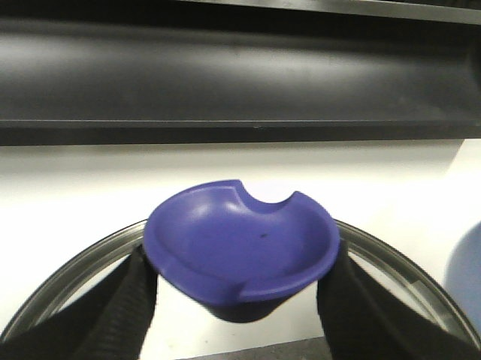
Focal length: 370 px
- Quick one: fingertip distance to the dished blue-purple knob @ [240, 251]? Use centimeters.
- 0.6 cm
